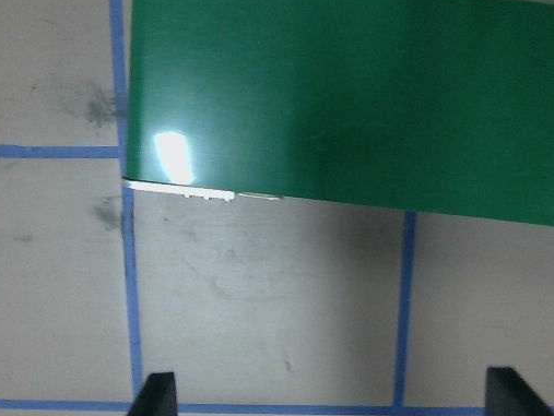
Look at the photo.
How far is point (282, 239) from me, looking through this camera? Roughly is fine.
0.44 m
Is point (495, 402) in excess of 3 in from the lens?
yes
